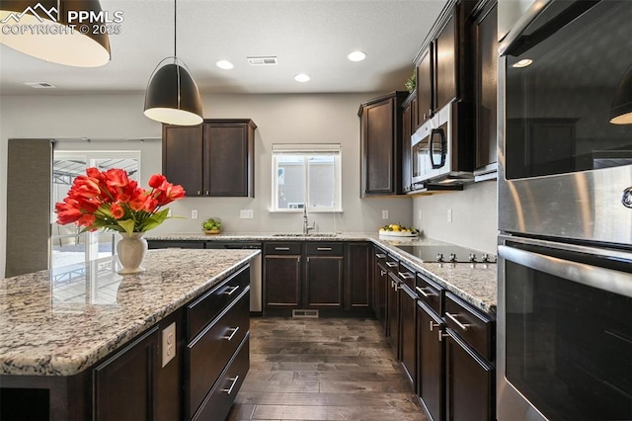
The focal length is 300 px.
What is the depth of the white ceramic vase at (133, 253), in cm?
140.7
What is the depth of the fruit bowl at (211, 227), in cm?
401.6
